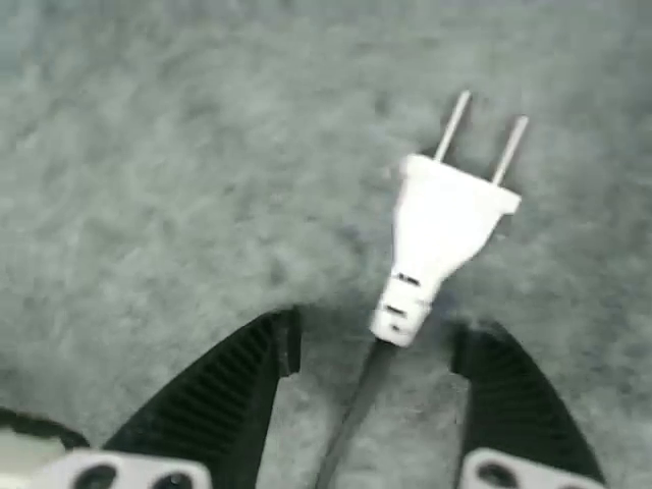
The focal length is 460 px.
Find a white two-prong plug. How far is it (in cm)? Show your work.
Pixel: (449, 219)
Edges: (400, 186), (480, 250)
Size in the image = √((480 − 400)² + (250 − 186)²) = 102 px
True size ≈ 2.5 cm
Distance = focal length × true size / size in the image = 460 × 2.5 / 102 = 11.3 cm
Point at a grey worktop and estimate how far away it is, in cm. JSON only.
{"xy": [153, 153], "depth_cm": 10.1}
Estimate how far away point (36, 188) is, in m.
0.11
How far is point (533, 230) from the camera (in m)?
0.11
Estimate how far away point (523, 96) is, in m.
0.09
